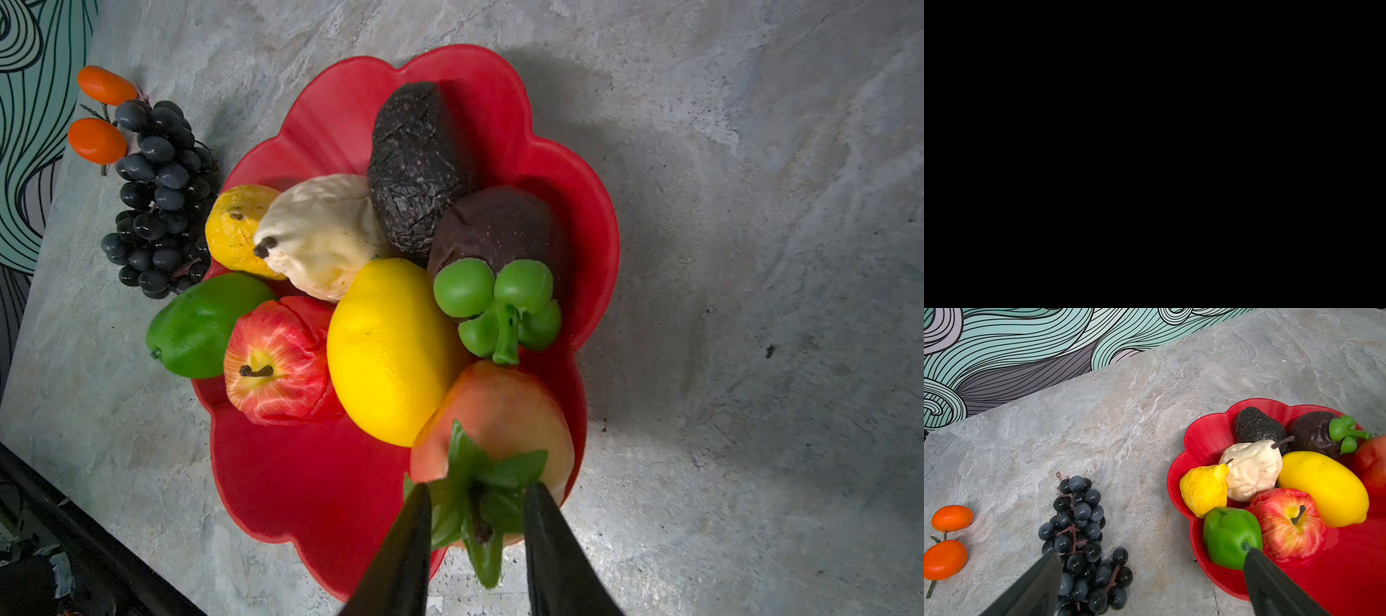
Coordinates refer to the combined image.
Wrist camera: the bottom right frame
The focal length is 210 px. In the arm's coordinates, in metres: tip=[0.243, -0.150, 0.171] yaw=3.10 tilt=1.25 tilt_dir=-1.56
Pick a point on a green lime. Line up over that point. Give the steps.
Green lime: pixel (1230, 536)
Where the gripper would land: (1179, 611)
Offset right in the picture: about 0.052 m
Offset up in the picture: about 0.035 m
Picture right, in the arm's axes = (cos(yaw), sin(yaw)) = (cos(3.10), sin(3.10)) = (-0.999, 0.042)
Picture up, in the arm's axes = (-sin(yaw), cos(yaw)) = (-0.042, -0.999)
Move = offset right * picture right + offset up * picture up = 0.052 * (-0.999, 0.042) + 0.035 * (-0.042, -0.999) = (-0.053, -0.033) m
Goal = tip + move = (0.243, -0.150) + (-0.053, -0.033) = (0.190, -0.183) m
Distance to move = sqrt((-0.053)^2 + (-0.033)^2) = 0.062 m
Lined up already (within 0.02 m)? 0.062 >= 0.02, so no
